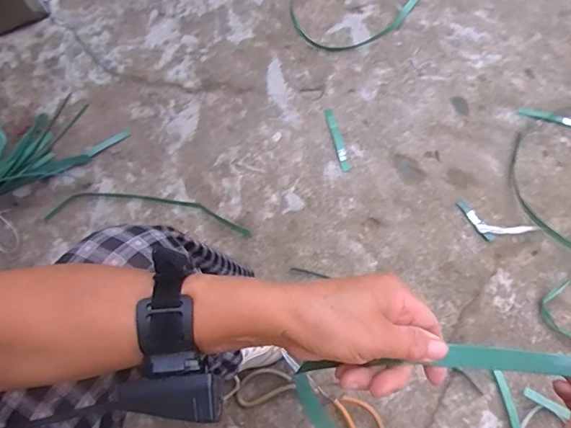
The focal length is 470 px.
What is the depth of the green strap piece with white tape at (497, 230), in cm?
90.7
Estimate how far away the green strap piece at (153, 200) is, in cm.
90.2
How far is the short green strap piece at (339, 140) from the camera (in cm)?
97.6
